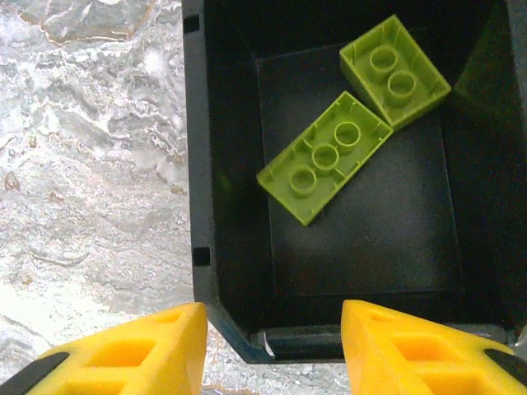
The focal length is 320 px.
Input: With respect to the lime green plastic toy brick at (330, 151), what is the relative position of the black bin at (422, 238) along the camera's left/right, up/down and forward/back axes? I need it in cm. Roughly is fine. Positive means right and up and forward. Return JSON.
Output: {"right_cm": 5, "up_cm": -4, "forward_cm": 1}
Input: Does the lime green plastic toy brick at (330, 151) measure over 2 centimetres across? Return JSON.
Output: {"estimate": true}
